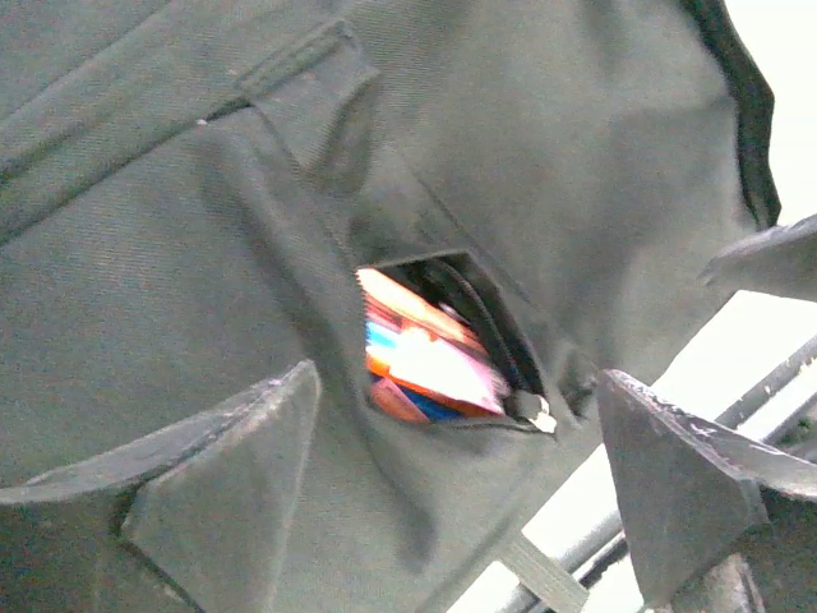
Operator: Does the bag at 193,153 appear on the right-hand side relative to the gripper?
Robot: no
Operator: Distance from the jaw tips to the bag at 193,153 along the approach axis?
Robot: 6.1 cm
